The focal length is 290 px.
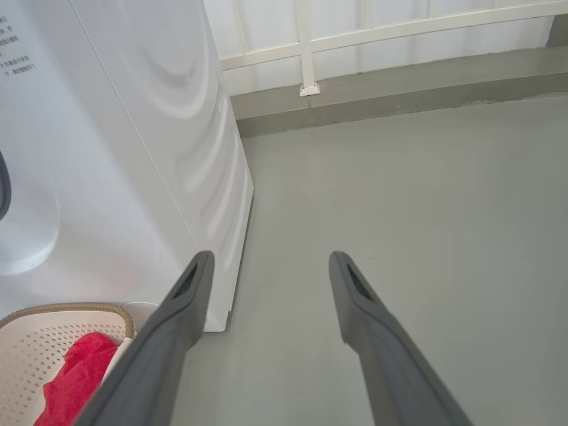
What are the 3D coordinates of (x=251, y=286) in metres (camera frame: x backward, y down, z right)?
(-0.598, 0.153, -0.068)

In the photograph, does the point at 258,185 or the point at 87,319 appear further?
the point at 258,185

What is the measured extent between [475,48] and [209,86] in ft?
3.693

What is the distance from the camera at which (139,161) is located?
30.3 cm

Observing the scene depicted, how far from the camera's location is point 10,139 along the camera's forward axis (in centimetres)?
27.4

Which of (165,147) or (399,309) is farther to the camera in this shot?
(399,309)

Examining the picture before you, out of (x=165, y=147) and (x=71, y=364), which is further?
(x=71, y=364)

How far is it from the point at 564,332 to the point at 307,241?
44.1 cm

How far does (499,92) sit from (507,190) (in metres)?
0.483

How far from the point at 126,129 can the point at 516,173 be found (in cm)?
82.5

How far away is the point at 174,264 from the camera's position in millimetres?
377

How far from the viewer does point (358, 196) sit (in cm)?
75.0

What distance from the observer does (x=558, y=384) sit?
1.293ft

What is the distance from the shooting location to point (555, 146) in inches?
29.59

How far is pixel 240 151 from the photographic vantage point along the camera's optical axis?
0.716 m

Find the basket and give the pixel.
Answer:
(25,343)

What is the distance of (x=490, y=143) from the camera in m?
0.812

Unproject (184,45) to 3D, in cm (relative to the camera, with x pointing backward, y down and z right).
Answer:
(-43.9, -26.3, -15.6)
